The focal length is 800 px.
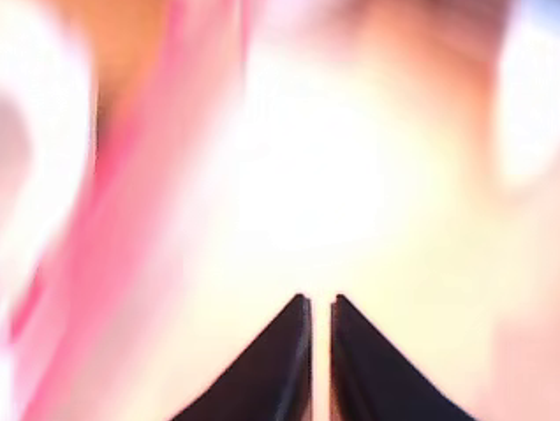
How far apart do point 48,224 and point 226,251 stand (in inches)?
3.97

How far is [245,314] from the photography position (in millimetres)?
328

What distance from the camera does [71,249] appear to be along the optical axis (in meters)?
0.247

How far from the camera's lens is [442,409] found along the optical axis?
93 mm

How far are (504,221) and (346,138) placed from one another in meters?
0.078

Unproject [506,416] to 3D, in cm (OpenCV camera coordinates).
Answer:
(8.7, 7.9, 31.4)

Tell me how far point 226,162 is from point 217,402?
0.853 feet

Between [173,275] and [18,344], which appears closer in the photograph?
[18,344]

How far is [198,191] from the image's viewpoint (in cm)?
34.7

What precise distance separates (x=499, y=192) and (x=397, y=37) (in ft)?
0.297

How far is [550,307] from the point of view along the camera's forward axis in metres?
0.331

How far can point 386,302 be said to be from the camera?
330 millimetres

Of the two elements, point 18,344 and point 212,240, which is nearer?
point 18,344

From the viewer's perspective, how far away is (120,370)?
319 mm

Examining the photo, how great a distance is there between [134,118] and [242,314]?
0.100 meters

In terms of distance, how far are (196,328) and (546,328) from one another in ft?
0.464

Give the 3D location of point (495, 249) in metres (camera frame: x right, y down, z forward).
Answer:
(0.092, 0.016, 0.340)

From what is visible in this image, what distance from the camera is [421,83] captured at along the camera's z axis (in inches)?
14.54

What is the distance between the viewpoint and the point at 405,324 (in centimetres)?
32.7

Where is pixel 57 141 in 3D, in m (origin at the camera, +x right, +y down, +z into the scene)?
(-0.070, -0.022, 0.252)
